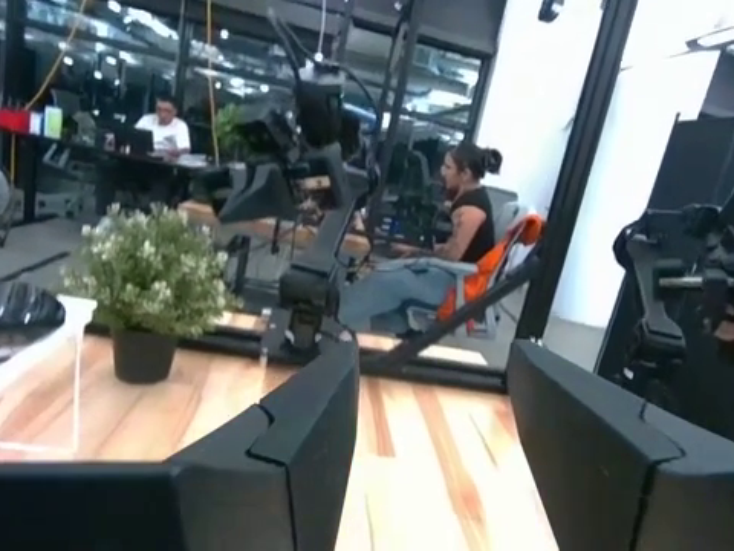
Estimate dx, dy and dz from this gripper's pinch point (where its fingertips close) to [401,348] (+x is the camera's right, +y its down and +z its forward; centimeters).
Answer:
(4.1, 9.7, 69.0)

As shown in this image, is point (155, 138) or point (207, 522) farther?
point (155, 138)

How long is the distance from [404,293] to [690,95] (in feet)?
8.882

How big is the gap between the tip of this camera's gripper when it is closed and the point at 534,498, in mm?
534

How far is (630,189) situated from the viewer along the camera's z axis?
347.8 centimetres

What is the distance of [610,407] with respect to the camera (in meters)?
0.071

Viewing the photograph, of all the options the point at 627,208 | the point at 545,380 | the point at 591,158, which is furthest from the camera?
the point at 627,208

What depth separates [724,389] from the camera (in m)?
2.097

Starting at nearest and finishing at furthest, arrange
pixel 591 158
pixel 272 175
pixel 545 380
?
1. pixel 545 380
2. pixel 272 175
3. pixel 591 158

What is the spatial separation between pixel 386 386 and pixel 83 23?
408.1cm

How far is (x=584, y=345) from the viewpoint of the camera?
11.197 feet

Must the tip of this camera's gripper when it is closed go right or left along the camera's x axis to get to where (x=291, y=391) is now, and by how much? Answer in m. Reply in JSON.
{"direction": "left", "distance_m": 0.028}

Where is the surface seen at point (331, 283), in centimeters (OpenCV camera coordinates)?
(-5.3, 1.3, 74.8)

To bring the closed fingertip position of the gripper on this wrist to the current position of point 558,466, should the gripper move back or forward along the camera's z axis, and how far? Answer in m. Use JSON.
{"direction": "back", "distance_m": 0.028}

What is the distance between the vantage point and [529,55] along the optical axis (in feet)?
11.629

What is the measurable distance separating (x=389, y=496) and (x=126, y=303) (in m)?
0.362

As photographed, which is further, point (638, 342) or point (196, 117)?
point (196, 117)

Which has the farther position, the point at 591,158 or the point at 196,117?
the point at 196,117

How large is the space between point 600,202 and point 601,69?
3.125 meters

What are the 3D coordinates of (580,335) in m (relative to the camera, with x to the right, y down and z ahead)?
(1.553, 0.440, 3.522)

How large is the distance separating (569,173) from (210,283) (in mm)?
539

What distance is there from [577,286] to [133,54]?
367.6 centimetres

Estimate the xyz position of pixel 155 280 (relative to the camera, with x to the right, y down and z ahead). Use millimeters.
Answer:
(-244, 6, 583)

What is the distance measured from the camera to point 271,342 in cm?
77.1

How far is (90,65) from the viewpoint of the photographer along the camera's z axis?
371.1 centimetres

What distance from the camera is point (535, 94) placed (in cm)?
357.3

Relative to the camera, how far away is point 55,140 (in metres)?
3.701
